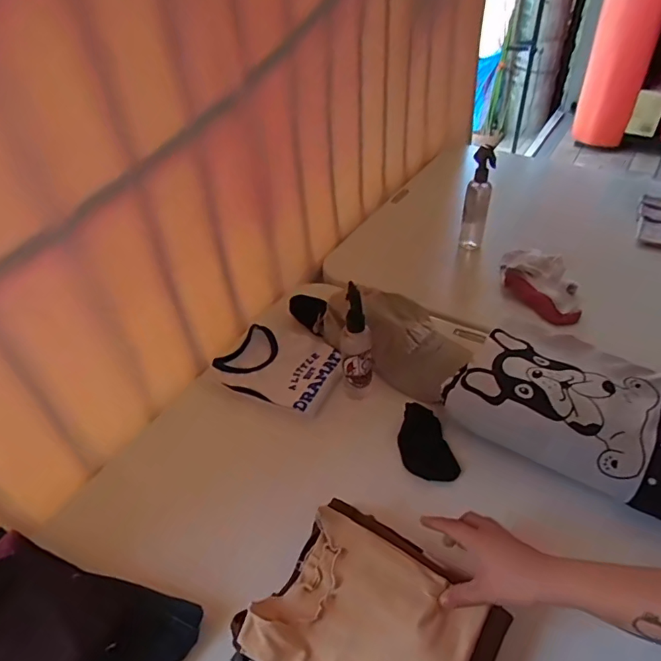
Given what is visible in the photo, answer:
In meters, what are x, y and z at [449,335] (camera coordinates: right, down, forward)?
(0.209, 0.013, 0.873)

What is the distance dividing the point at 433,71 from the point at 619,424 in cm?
97.7

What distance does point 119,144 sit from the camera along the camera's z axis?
2.030ft

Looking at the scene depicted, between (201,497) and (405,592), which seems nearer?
(405,592)

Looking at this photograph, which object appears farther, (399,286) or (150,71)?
(399,286)

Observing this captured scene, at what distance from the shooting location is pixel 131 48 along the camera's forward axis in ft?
1.966

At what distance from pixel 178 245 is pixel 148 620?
1.634 ft

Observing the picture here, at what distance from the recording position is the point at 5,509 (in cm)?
59.0

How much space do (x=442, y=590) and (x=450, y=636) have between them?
47 mm

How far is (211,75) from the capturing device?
704 millimetres

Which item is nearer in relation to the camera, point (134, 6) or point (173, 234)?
point (134, 6)

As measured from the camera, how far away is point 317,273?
1.078m

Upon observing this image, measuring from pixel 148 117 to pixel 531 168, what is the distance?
1.074 meters

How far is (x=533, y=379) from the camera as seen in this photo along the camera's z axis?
0.675 meters

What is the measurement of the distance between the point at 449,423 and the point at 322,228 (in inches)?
21.91

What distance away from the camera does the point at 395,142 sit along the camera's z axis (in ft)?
4.299

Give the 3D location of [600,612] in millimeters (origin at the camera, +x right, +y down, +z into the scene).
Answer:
(231, 242, 395)

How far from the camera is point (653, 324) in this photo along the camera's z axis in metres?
1.174

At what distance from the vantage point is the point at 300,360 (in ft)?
2.761

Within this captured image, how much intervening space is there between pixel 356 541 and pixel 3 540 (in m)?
0.405

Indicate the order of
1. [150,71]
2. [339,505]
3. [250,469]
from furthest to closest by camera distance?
[250,469] > [150,71] > [339,505]

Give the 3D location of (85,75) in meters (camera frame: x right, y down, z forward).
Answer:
(-0.256, -0.263, 0.561)

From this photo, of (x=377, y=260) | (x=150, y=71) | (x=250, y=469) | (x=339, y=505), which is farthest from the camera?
(x=377, y=260)
